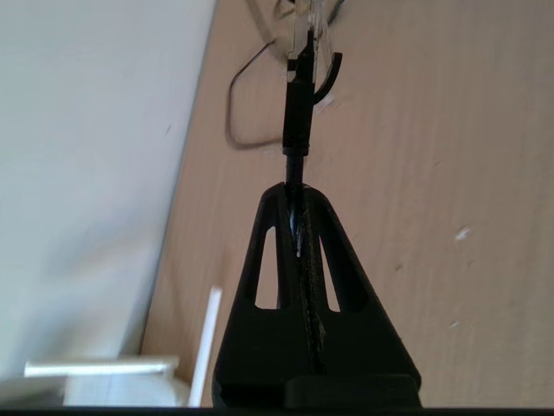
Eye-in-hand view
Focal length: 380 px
distance from camera to the spot at pixel (472, 366), in m? Roughly is fine. Just the number. -> 0.34
Checking: how far is the white router at (82, 385) from the spot at pixel (204, 352), in m? Roughly is fine. Just the number. -> 0.16
camera to the white router at (82, 385) distance pls
Measure in m. Roughly is fine. Just the number. -> 0.47
What's farther from the viewpoint: the spot at pixel (321, 129) or the spot at pixel (515, 74)? -> spot at pixel (321, 129)
Depth reading at the spot at pixel (204, 352), in m? Roughly is fine. Just the number. -> 0.50
